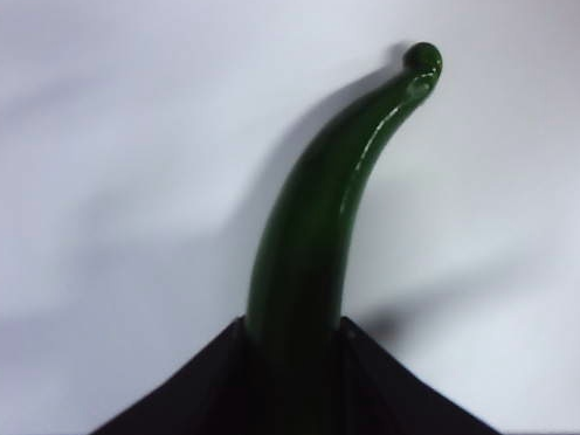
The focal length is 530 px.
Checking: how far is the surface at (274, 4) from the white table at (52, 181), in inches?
approx 3.2 in

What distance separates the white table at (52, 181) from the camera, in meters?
Maybe 0.146 m.

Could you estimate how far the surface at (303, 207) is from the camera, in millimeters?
The surface at (303, 207) sits about 134 mm away.

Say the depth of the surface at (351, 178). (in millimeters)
Approximately 140 mm.

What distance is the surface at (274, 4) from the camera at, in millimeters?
Roughly 159 mm.

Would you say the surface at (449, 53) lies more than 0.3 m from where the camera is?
no

